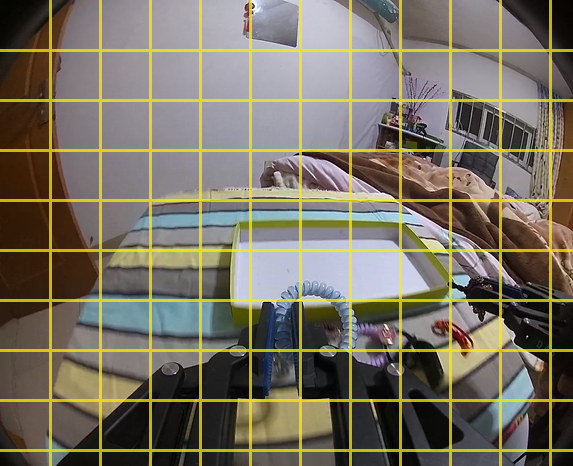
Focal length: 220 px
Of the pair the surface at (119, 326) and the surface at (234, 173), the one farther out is the surface at (234, 173).
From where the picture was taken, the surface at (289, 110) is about 1.329 m away.
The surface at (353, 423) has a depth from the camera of 0.043 m.
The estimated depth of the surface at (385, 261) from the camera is 0.305 m.
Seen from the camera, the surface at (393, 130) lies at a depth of 2.068 m.
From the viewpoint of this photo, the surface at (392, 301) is 0.215 m away.
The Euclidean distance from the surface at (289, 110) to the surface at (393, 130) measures 1.497 m.
